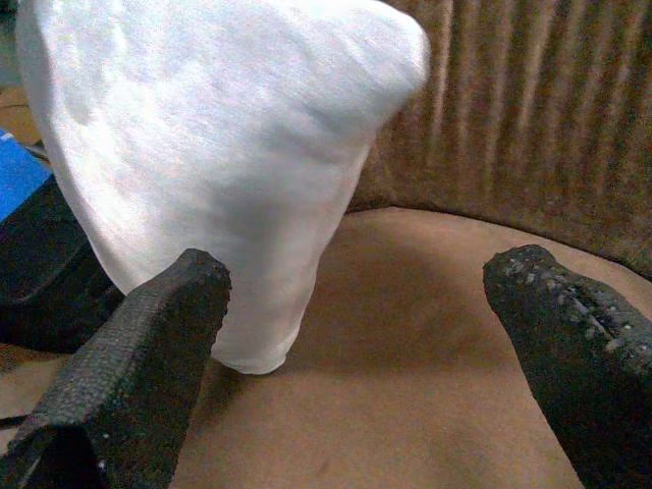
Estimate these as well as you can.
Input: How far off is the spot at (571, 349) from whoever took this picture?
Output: Depth: 7.2 centimeters.
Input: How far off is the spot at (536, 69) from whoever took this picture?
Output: Depth: 42.4 centimeters.
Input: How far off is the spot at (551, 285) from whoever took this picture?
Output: Depth: 7.9 centimeters.
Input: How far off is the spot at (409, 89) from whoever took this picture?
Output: Depth: 14.2 centimeters.
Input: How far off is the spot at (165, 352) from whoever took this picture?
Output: Depth: 7.0 centimeters.
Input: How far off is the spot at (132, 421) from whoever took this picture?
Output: Depth: 6.0 centimeters.
